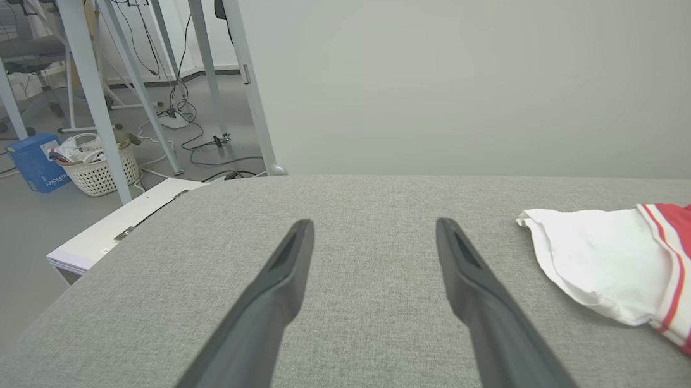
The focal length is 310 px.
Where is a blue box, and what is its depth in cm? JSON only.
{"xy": [36, 162], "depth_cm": 113.0}
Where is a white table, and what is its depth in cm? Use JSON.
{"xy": [109, 233], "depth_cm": 64.0}
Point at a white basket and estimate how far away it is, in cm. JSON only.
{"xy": [100, 170], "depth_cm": 108.8}
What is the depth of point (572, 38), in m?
0.458
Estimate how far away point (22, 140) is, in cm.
113.3
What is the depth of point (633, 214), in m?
0.274
